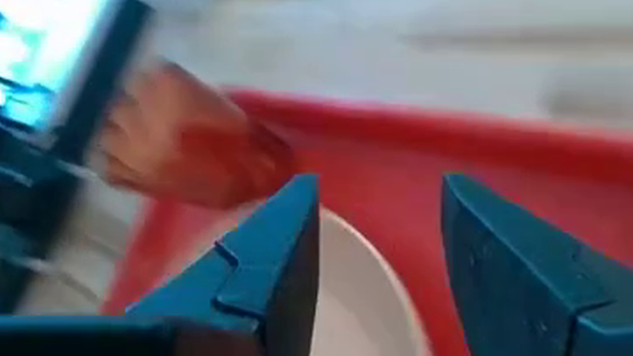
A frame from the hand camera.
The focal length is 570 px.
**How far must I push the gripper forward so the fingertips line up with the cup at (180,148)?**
24.0cm

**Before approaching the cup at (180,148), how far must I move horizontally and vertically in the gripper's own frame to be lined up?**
left by 11.0cm, down by 10.6cm

